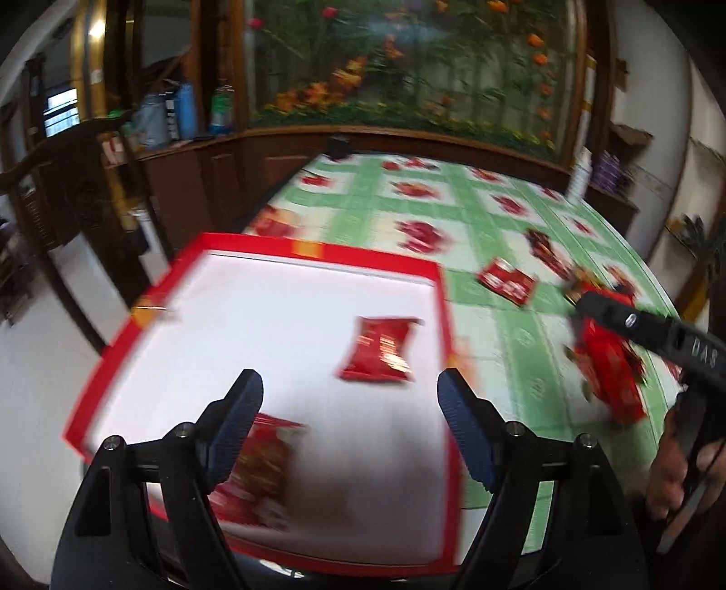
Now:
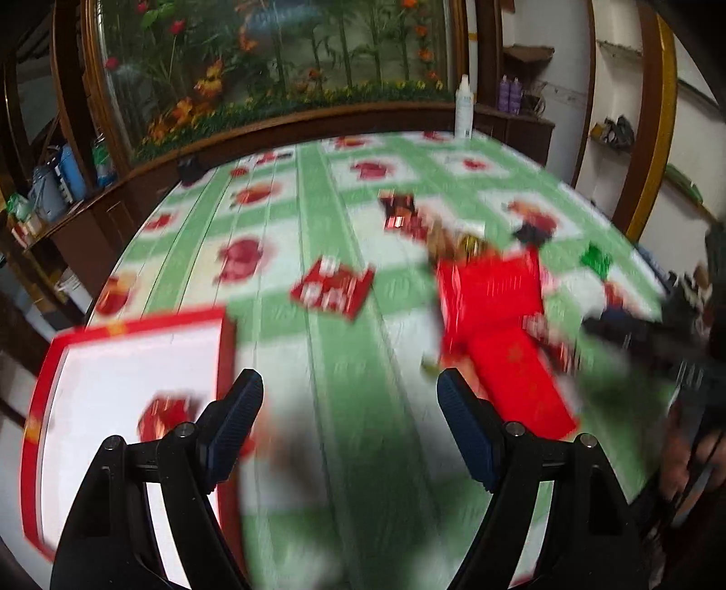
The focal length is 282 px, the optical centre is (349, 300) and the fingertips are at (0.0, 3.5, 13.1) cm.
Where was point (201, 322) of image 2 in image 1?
[411, 272]
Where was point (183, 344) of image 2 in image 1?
[387, 284]
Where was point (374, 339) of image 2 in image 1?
[536, 326]
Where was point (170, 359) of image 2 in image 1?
[371, 292]
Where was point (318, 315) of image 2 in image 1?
[498, 297]
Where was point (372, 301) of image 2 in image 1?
[532, 300]
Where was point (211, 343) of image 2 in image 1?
[420, 291]
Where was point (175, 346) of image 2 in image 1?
[376, 283]
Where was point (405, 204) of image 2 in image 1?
[543, 241]
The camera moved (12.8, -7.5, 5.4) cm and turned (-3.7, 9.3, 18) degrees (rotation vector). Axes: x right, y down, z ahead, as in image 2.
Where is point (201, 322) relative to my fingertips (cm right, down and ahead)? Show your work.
Same point in image 1: (411, 272)
Lens distortion: too large to triangulate
Estimated depth ≈ 22.2 cm
Right of the camera ≈ -13.0 cm
Down from the camera ≈ 2.0 cm
Offset = (right, down, depth) - fingertips = (-13.0, 2.0, 22.2) - (0.0, 3.5, 13.1) = (-13.0, -1.5, 9.1) cm
Would closing now pinch that exact spot? no
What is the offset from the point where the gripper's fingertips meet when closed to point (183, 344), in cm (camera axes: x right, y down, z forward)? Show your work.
Same point in image 1: (387, 284)
Lens distortion: too large to triangulate
Estimated depth ≈ 21.8 cm
Right of the camera ≈ -14.9 cm
Down from the camera ≈ 3.9 cm
Offset = (right, down, depth) - fingertips = (-14.9, 3.9, 21.8) - (0.0, 3.5, 13.1) = (-14.9, 0.4, 8.7) cm
Would closing now pinch that exact spot? no
